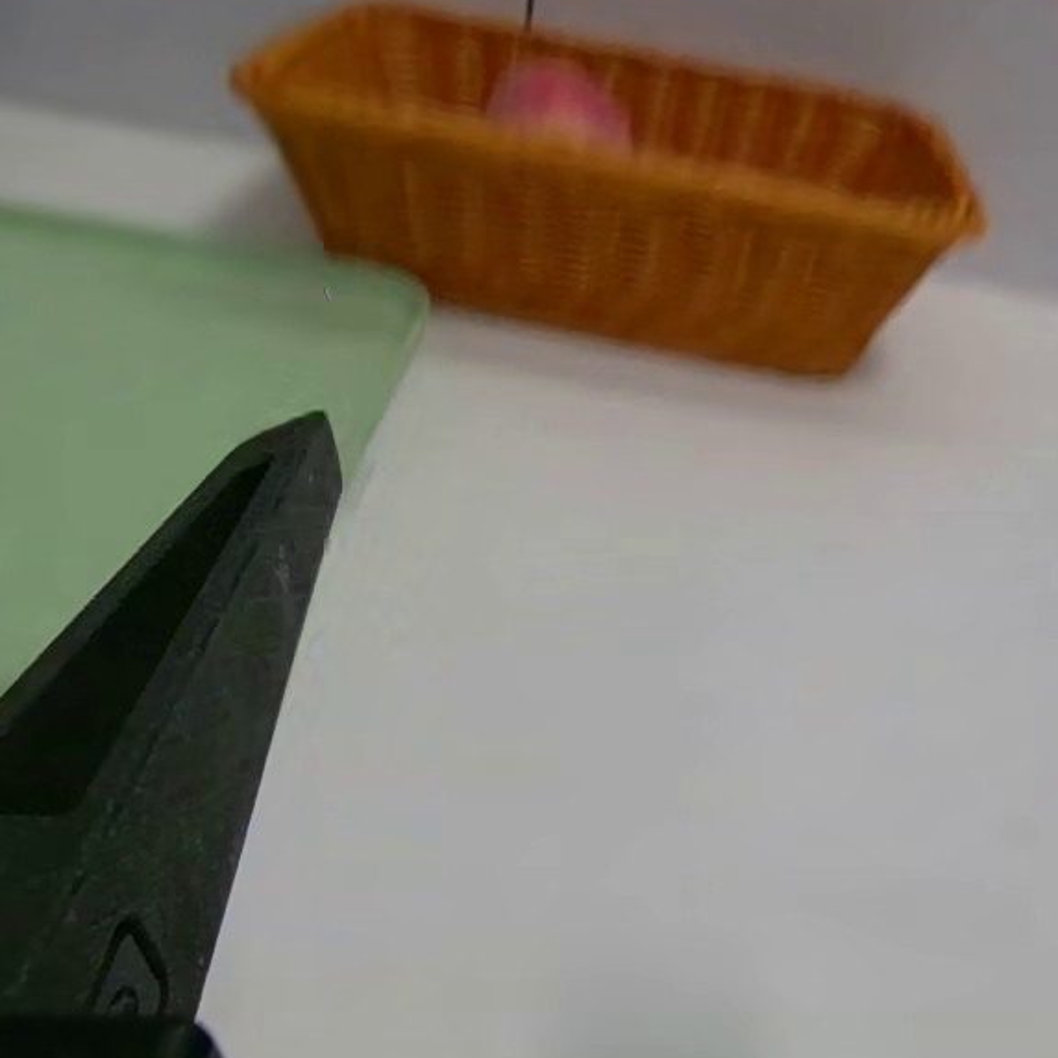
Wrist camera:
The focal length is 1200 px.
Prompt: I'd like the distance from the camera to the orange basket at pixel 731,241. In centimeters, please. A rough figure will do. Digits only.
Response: 45

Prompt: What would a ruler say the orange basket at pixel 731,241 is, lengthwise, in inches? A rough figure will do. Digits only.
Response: 10

